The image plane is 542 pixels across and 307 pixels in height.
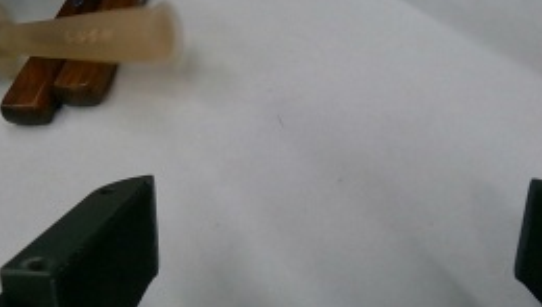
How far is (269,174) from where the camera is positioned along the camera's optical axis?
0.140 meters

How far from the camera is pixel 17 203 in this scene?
5.76 inches

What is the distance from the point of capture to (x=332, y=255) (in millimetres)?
121

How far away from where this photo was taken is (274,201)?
0.440 ft

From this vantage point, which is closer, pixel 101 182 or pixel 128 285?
pixel 128 285

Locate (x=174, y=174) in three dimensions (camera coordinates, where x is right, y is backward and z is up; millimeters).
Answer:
(-31, -145, -7)

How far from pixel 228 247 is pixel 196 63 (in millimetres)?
80

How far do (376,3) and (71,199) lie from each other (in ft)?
0.449

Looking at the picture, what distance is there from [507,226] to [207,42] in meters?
0.128

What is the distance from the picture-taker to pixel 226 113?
159 mm

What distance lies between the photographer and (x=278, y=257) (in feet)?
0.403

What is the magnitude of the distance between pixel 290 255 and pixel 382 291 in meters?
0.026

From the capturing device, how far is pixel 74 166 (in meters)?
0.153

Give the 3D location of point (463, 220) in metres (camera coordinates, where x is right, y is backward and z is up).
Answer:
(0.053, -0.122, -0.018)

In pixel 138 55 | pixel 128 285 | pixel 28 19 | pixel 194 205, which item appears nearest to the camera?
pixel 128 285

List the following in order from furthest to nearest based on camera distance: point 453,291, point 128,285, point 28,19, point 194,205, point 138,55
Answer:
point 28,19, point 138,55, point 194,205, point 453,291, point 128,285

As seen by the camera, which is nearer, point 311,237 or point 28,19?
point 311,237

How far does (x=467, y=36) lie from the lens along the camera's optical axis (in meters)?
0.167

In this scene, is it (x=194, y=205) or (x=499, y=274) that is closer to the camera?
(x=499, y=274)

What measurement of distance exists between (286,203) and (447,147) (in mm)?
53

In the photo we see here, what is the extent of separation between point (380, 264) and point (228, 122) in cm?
7.0

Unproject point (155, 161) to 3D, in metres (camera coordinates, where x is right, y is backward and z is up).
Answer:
(-0.037, -0.150, -0.003)

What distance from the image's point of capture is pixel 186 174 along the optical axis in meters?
0.145
